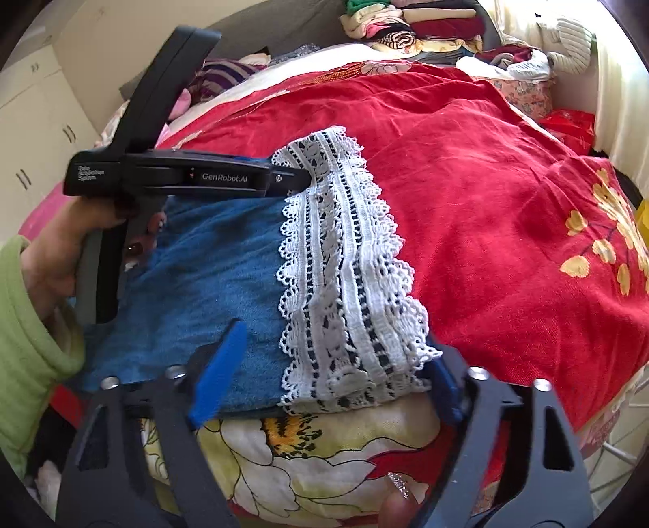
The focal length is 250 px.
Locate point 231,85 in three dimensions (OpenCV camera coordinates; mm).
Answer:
(-554, -1042, 1158)

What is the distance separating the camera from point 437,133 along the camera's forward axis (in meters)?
0.179

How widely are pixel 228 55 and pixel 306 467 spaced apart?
2229mm

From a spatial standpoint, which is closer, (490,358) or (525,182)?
(490,358)

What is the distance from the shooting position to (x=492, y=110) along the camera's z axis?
197mm

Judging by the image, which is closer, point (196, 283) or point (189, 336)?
point (189, 336)

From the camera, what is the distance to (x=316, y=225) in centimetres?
14.1

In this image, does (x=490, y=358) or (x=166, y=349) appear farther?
(x=166, y=349)

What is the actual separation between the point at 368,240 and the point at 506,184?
0.392 feet

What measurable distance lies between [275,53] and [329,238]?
2.041 meters

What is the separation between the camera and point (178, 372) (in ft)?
0.229

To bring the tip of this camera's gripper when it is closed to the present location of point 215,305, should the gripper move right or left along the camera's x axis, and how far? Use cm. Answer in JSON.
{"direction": "left", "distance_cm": 6.5}

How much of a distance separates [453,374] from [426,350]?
1.4 cm

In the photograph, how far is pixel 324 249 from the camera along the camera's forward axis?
127 mm

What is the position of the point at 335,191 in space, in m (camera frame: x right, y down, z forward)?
(0.007, -0.041, 0.145)

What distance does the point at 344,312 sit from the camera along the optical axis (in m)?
0.095

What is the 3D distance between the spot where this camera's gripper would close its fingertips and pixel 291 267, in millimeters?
37

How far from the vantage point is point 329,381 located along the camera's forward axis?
0.089 meters

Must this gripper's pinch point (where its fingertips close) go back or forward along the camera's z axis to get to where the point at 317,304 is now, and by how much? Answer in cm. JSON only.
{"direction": "back", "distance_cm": 2.0}

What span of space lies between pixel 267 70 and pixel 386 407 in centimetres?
157.9

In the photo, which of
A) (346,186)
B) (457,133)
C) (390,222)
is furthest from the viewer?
(457,133)

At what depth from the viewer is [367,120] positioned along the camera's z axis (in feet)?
0.723

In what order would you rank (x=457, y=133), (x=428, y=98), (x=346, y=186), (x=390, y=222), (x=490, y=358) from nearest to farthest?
(x=490, y=358) < (x=390, y=222) < (x=346, y=186) < (x=457, y=133) < (x=428, y=98)

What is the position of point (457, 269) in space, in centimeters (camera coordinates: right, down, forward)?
(6.8, 0.5, 11.4)

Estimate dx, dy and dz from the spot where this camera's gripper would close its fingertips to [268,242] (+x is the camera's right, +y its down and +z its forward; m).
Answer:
(-0.035, -0.048, 0.023)

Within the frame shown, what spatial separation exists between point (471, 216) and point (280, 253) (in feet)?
0.379

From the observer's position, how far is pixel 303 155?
0.587 feet
